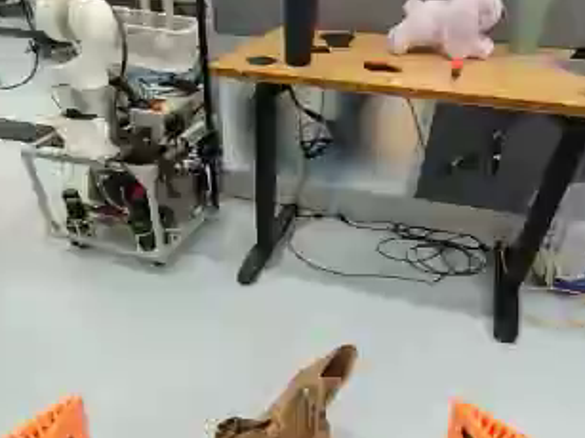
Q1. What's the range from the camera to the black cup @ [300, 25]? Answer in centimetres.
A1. 119 centimetres

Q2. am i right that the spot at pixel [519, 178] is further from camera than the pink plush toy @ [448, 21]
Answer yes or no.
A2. yes

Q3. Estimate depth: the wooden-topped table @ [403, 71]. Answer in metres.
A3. 1.27 metres

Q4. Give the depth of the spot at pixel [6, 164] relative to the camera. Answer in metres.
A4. 2.43 metres

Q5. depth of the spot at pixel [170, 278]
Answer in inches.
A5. 63 inches

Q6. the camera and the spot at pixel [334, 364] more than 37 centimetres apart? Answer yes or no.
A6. yes

